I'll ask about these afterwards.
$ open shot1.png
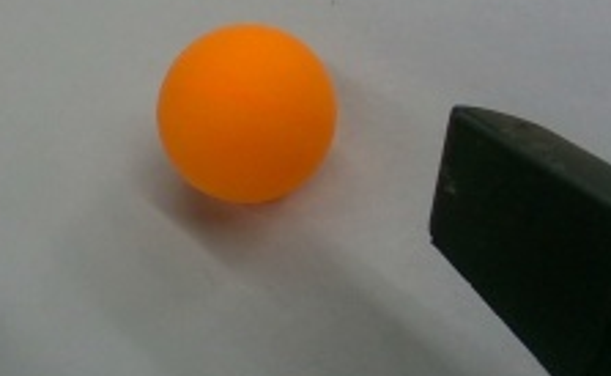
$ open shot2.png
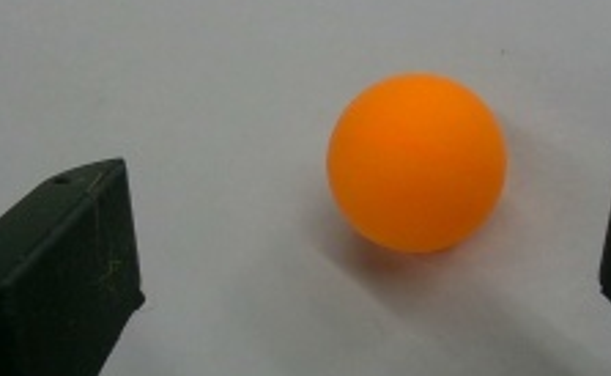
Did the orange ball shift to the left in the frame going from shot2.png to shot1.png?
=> Yes.
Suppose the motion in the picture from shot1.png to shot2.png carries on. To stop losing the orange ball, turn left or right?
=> Right.
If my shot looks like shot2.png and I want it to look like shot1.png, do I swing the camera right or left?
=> Right.
